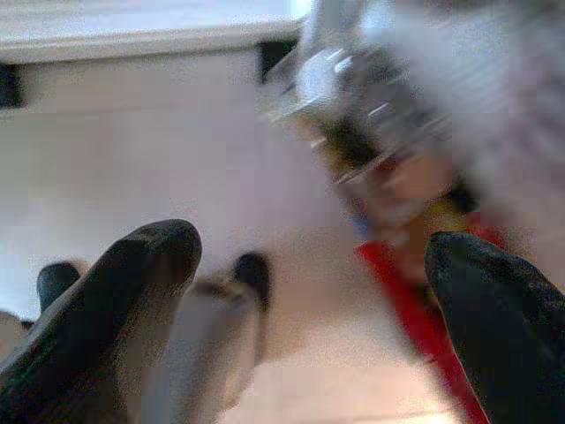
From the lens, the surface at (128,267) is about 6.9 centimeters away.
In terms of distance to the camera, between the surface at (301,352) and the surface at (533,320) the larger belongs to the surface at (301,352).
The camera is separated from the surface at (302,398) by 61.2 centimeters.
Between the surface at (474,253) and the surface at (27,289), the nearer to the camera turns out to be the surface at (474,253).
The vector from the surface at (128,267) to the surface at (471,315) has a length of 7.4 centimeters.
The surface at (533,320) and the surface at (302,398) sit about 62.9 centimeters from each other.
Seen from the camera, the surface at (471,315) lies at a depth of 8.0 centimeters.
